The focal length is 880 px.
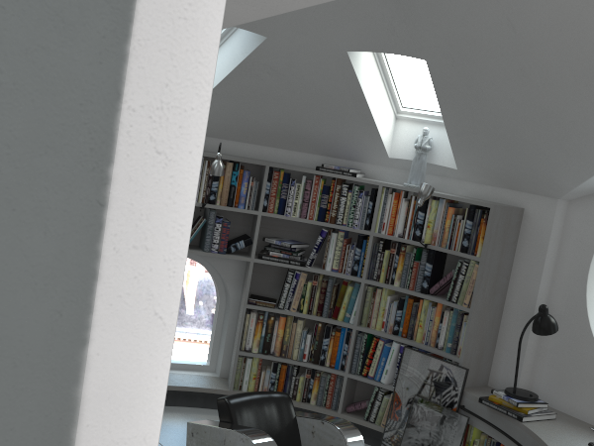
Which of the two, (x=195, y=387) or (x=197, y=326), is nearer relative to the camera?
(x=195, y=387)

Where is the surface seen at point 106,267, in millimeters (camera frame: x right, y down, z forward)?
(-310, 72, 1420)

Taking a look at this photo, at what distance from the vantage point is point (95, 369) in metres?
1.44

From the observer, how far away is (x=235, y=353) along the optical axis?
7118 millimetres

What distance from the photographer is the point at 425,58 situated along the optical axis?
5.74m

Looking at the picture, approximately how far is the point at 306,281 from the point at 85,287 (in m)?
5.81

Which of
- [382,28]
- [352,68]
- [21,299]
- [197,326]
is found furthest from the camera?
[197,326]

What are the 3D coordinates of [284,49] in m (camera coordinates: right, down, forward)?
(-0.09, -1.19, 6.08)

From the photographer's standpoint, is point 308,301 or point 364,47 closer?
point 364,47

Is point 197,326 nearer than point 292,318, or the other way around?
point 292,318

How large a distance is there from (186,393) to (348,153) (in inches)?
92.5

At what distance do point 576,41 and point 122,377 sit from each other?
12.5ft

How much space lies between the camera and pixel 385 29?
18.6 feet

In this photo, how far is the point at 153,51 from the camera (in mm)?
1401

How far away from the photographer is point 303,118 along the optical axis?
6823mm

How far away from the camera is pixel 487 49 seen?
17.1ft

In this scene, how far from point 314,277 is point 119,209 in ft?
18.6

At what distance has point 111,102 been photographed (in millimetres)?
1374

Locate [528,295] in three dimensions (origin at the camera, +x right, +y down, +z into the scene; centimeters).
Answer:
(168, 53, 640)

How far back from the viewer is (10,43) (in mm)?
1267

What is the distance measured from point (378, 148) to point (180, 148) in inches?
219

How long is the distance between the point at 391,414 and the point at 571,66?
10.1 ft

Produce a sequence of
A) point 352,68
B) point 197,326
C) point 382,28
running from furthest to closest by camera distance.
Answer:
point 197,326 → point 352,68 → point 382,28
